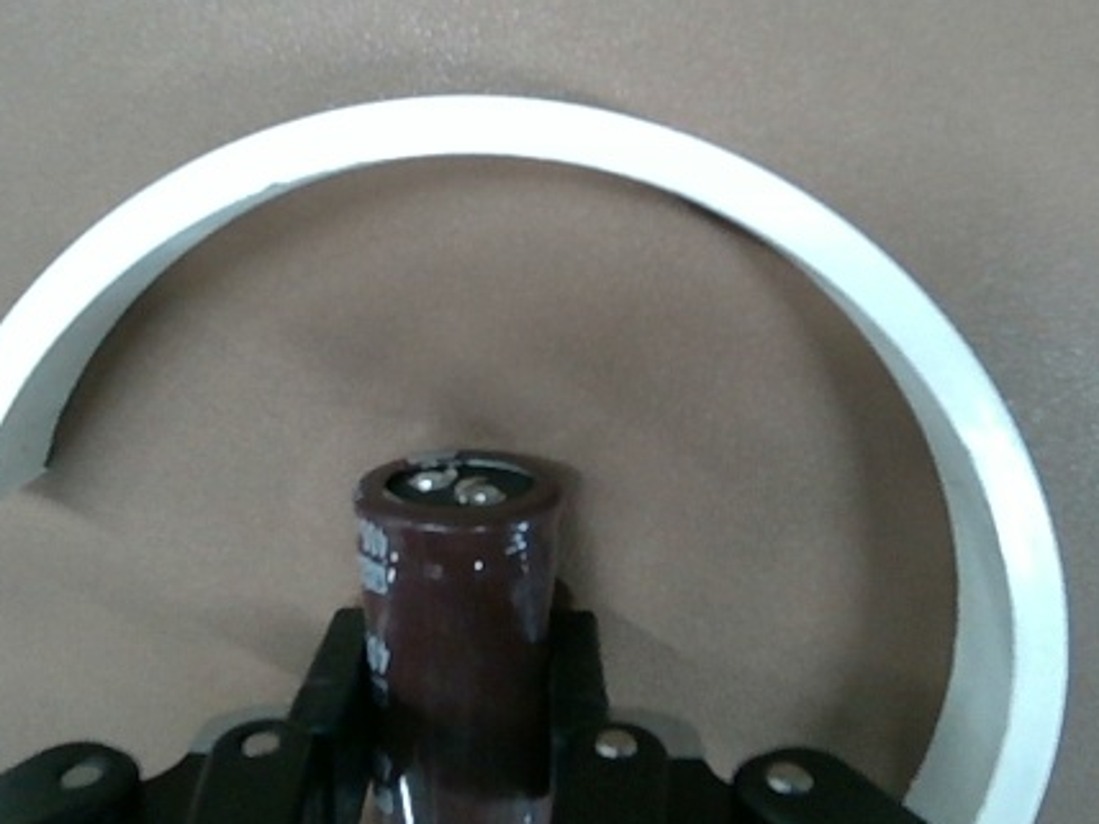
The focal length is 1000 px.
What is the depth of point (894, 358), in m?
0.136
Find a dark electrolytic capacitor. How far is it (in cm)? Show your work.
Pixel: (455, 545)
Edges: (373, 687), (545, 687)
Size in pixels = 545 − 373 = 172 px
Real size ≈ 2.4 cm
Distance = focal length × real size / size in pixels = 1000 × 2.4 / 172 = 14.0 cm
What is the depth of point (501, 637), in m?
0.135
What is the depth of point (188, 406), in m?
0.160
